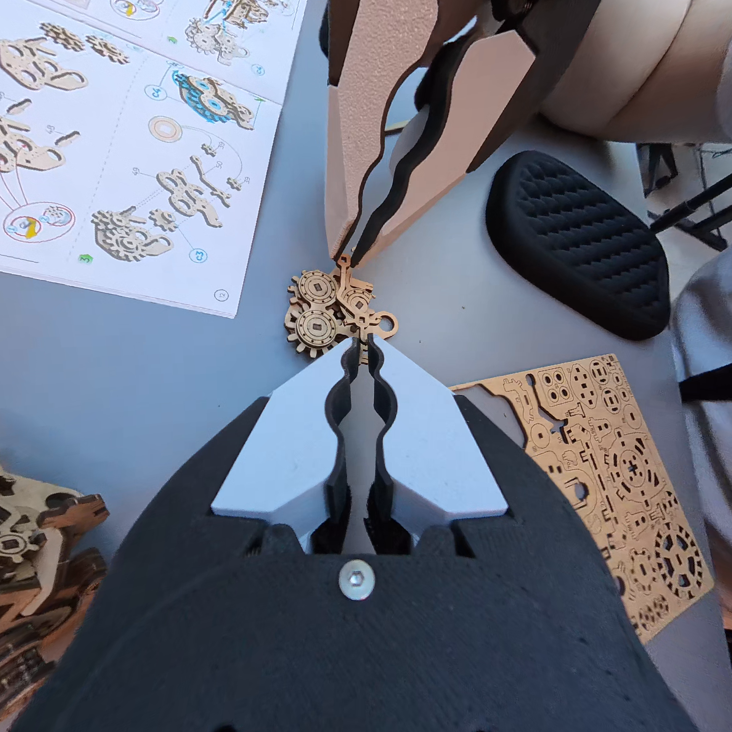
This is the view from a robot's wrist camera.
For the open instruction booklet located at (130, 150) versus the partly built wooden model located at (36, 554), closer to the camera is the partly built wooden model.
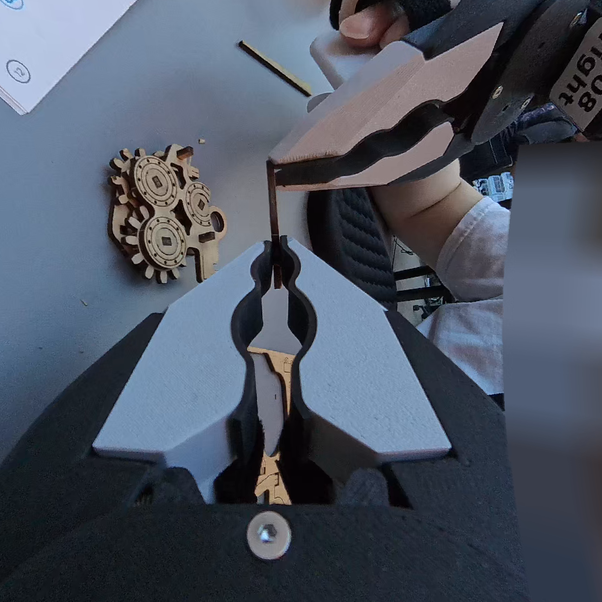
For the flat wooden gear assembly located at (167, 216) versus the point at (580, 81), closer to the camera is the flat wooden gear assembly located at (167, 216).
